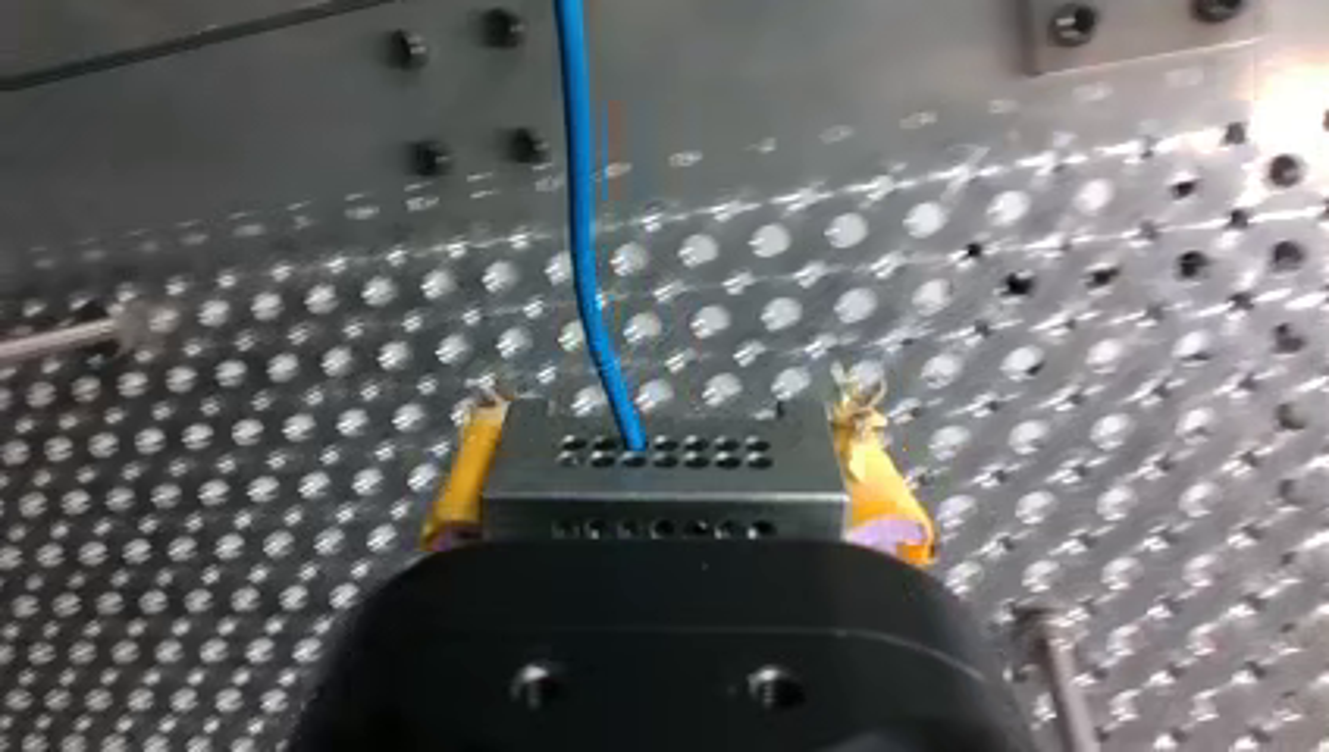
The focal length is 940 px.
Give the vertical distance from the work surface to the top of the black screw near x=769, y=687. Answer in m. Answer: 0.190 m
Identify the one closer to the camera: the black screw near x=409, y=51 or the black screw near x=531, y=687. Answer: the black screw near x=531, y=687
